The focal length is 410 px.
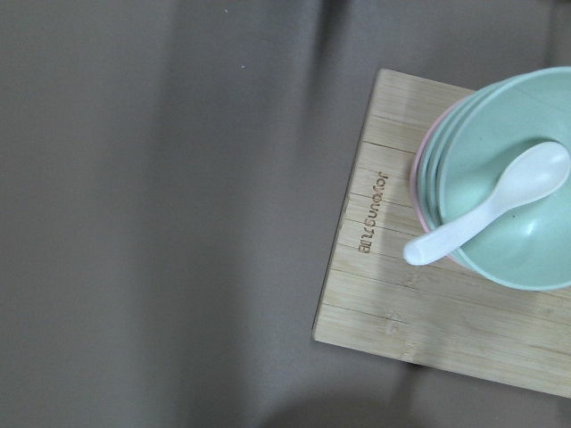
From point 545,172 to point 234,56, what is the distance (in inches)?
10.24

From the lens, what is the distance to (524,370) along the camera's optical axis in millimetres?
365

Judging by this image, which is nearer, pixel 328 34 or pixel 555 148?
pixel 555 148

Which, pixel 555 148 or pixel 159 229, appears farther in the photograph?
pixel 159 229

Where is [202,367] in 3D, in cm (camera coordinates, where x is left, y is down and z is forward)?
(7.5, 14.0, 37.1)

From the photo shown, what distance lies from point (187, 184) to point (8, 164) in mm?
158

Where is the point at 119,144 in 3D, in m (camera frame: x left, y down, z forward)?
(0.146, -0.060, 0.360)

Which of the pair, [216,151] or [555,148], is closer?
[555,148]

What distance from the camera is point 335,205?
0.365 meters

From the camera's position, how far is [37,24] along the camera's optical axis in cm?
35.5

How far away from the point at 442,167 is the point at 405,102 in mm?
121

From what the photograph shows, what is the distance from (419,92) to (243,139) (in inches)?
6.14

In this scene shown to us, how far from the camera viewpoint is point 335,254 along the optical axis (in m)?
0.357

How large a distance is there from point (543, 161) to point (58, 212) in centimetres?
39.0

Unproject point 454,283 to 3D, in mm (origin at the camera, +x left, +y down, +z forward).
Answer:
(-146, 62, 360)

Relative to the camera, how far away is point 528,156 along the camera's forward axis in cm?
28.6

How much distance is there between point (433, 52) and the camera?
1.174 ft

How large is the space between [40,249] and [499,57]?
1.432 feet

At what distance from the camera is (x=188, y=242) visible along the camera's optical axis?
36.5 centimetres

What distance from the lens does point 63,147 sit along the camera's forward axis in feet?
1.182

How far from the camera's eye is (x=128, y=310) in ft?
1.208
